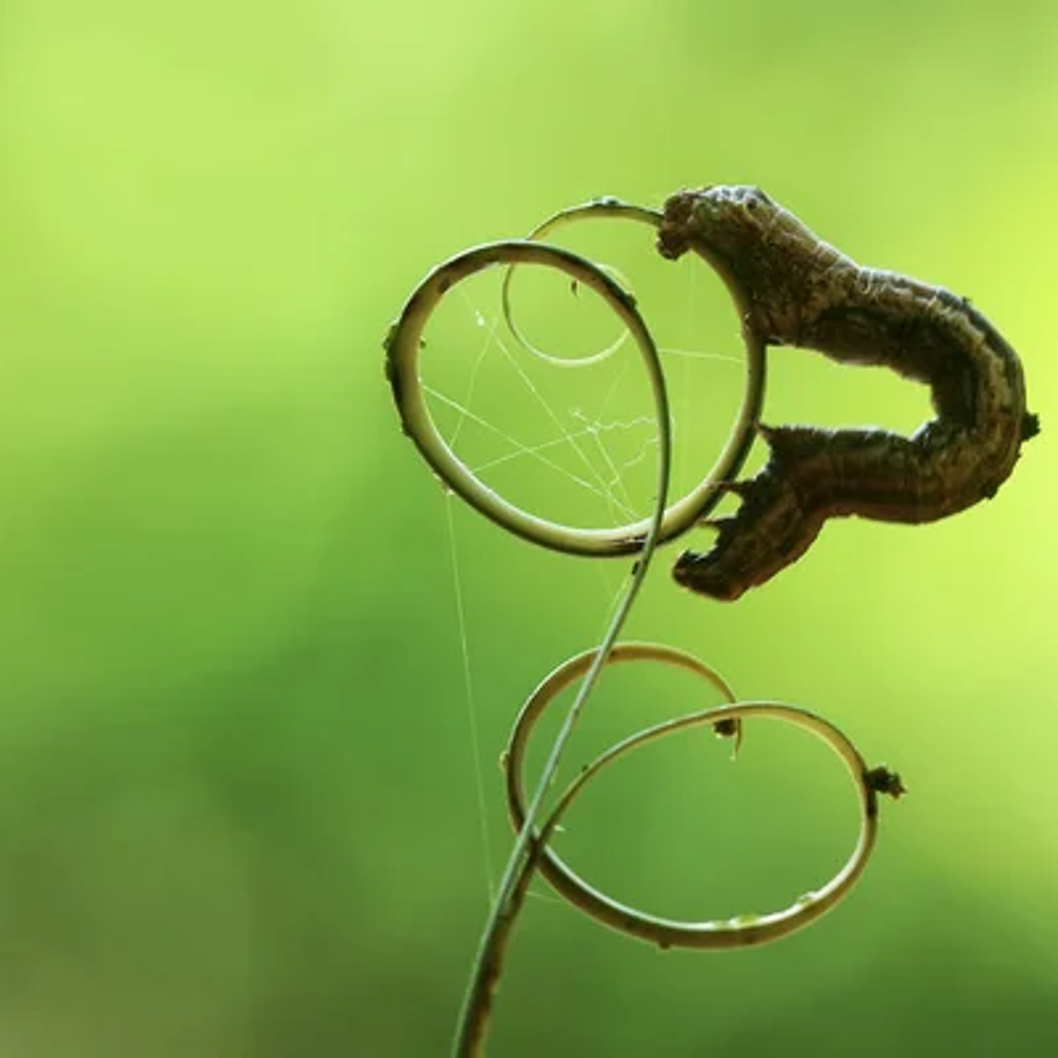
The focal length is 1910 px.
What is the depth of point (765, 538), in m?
0.082
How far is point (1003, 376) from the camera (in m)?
0.082
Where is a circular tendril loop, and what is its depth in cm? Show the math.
Position in the image: (659, 731)
Endpoints: (511, 739), (860, 876)
Size in pixels = sqrt((860 - 511)**2 + (876 - 739)**2) = 375 px
Actual size ~ 1.5 cm
Depth = focal length * actual size / size in pixels = 1910 * 1.5 / 375 = 7.6 cm
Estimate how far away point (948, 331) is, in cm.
8.2
